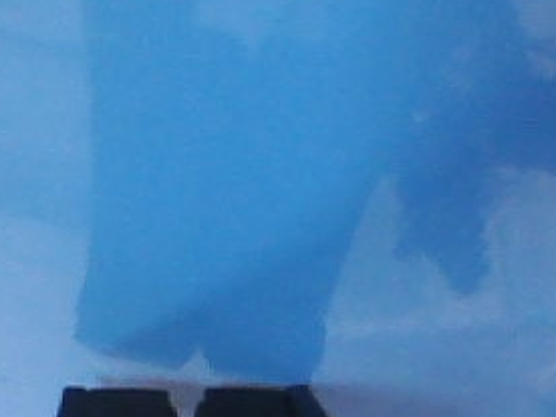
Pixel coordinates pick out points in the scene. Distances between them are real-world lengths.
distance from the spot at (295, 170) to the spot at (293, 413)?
Straight line: 2.6 centimetres.

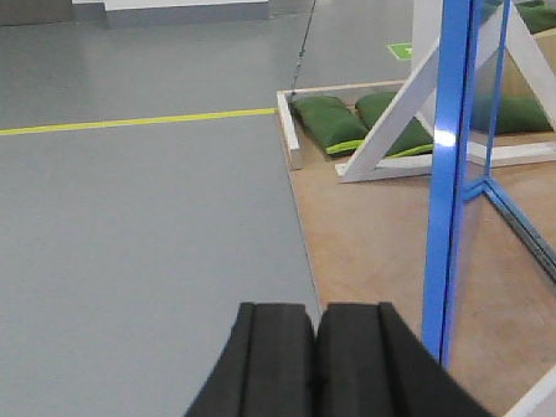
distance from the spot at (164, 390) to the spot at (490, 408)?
Straight line: 65.7 centimetres.

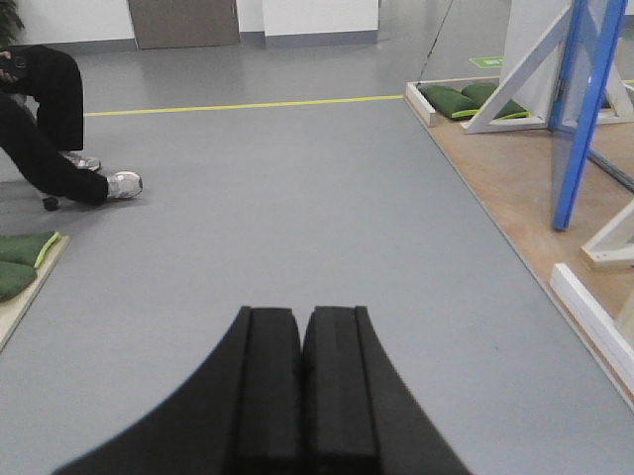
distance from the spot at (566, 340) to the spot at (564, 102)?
Straight line: 135.3 centimetres.

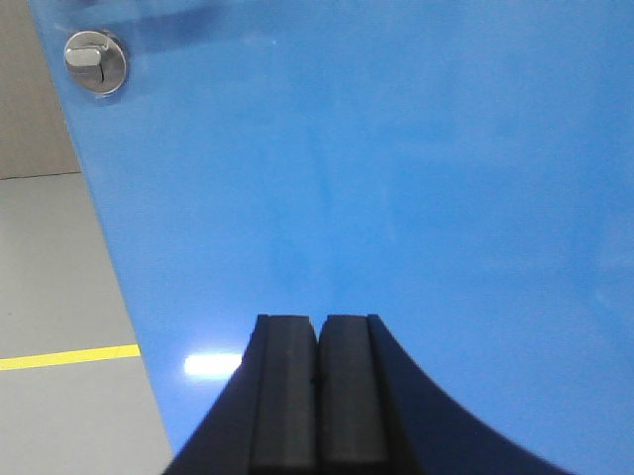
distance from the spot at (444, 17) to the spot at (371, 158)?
Straight line: 13.5 centimetres.

